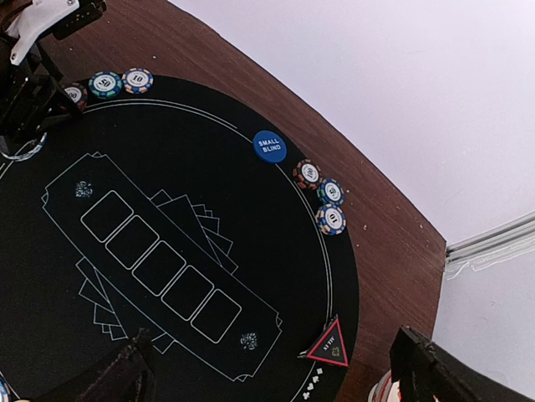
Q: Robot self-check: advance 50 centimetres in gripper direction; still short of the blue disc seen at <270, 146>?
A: no
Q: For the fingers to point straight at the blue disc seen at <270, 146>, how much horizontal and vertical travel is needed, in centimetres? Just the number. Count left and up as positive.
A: 0.4, 0.2
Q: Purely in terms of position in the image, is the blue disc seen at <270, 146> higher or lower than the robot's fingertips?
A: higher
